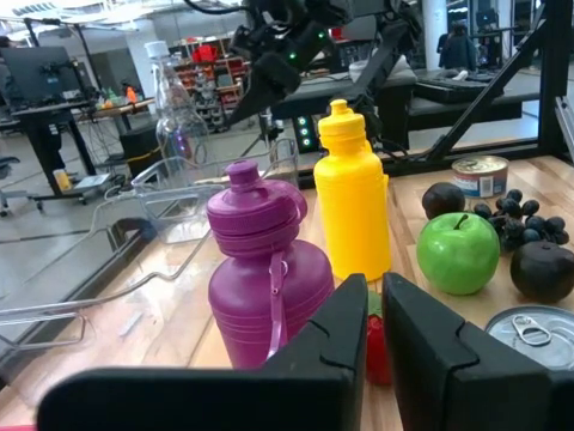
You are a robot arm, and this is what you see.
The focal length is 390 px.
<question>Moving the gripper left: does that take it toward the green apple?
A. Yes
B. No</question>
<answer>B.</answer>
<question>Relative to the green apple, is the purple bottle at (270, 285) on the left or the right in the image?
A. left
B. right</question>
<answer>A.</answer>
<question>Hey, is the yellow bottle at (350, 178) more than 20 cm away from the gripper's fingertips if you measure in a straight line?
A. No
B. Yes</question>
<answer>B.</answer>
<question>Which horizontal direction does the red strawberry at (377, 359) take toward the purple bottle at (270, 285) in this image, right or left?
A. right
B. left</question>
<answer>B.</answer>
